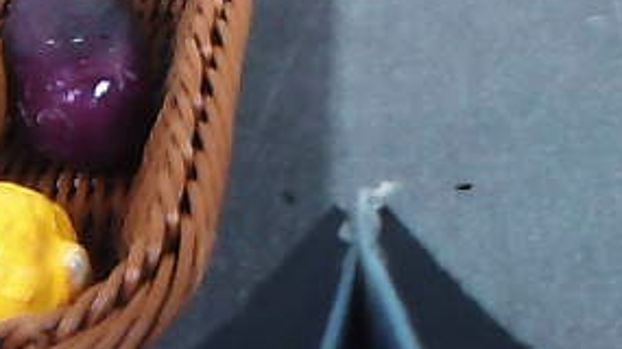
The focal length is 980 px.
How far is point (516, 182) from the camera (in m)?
0.295
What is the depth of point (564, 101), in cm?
32.5
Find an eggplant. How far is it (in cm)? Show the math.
Location: (75, 40)
Edge pixels: (6, 18), (129, 1)
Apparent size = √((129 − 6)² + (18 − 1)²) = 124 px
Real size ≈ 3.5 cm
Distance from the camera = focal length × real size ÷ apparent size = 980 × 3.5 ÷ 124 = 27.7 cm
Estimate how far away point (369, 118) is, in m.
0.320
